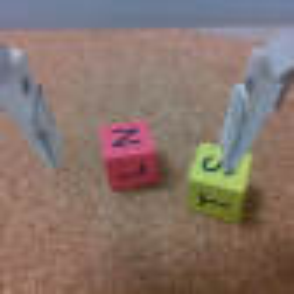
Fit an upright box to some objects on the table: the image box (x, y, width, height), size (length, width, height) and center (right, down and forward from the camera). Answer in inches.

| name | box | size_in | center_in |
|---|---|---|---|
| yellow letter cube | [189, 144, 63, 80] | [1.4, 1.3, 1.4] | [1.9, 1.0, 9.6] |
| red letter cube | [98, 119, 60, 70] | [1.4, 1.3, 1.4] | [-0.5, 0.3, 10.4] |

